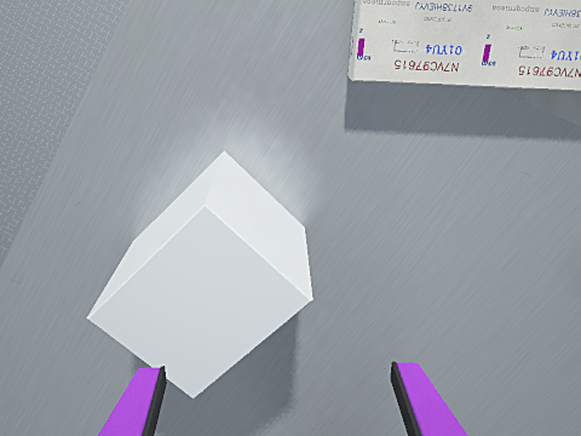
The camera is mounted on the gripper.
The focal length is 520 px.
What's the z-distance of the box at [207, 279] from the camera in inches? The photo places the box at [207, 279] at a depth of 9.5 inches.
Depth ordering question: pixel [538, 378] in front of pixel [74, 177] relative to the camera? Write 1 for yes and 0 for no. 0
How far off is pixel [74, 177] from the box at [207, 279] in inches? In the real scene, the box at [207, 279] and pixel [74, 177] are separated by 5.0 inches, point to point.
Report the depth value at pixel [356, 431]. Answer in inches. From the lens, pixel [356, 431] is about 15.4 inches away.
